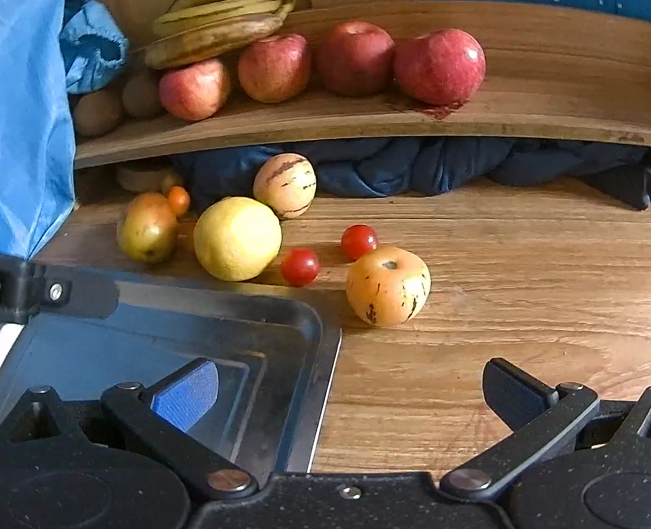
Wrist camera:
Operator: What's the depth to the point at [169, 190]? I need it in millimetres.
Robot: 345 mm.
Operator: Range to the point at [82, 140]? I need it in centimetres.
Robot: 38.2 cm.
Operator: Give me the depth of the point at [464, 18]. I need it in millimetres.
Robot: 294 mm.
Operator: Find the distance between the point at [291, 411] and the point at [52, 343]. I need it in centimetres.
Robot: 20.4 cm.
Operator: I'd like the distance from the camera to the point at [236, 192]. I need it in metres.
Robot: 0.325 m.
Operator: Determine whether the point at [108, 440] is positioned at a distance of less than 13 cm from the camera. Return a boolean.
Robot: True
